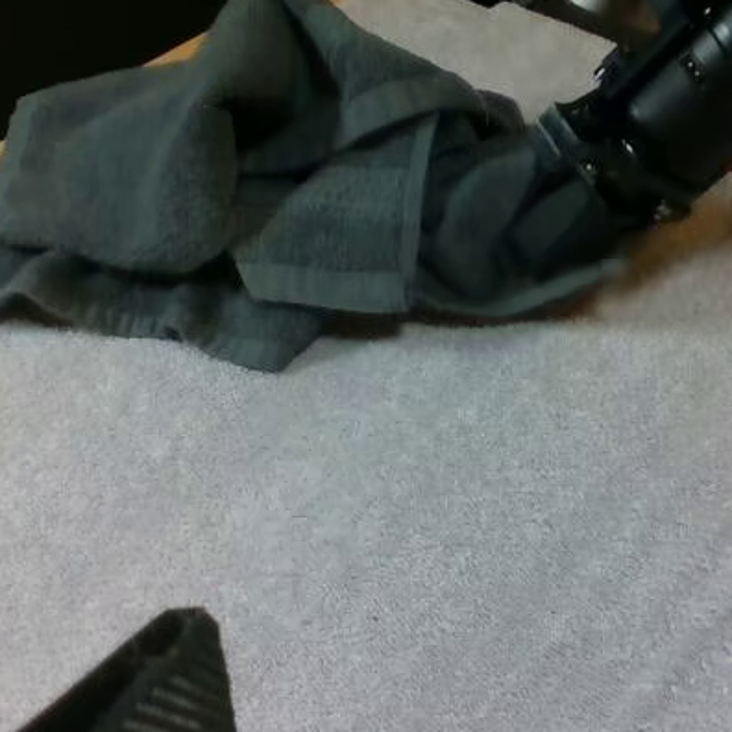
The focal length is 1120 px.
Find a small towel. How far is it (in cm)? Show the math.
Pixel: (272, 183)
Endpoints: (12, 127), (617, 231)
Size in pixels = sqrt((617 - 12)^2 + (231 - 127)^2) = 614 px
True size: about 33.0 cm
Depth = focal length * true size / size in pixels = 1120 * 33.0 / 614 = 60.2 cm
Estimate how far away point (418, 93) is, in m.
0.538
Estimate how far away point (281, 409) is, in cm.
51.4
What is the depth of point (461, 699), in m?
0.416
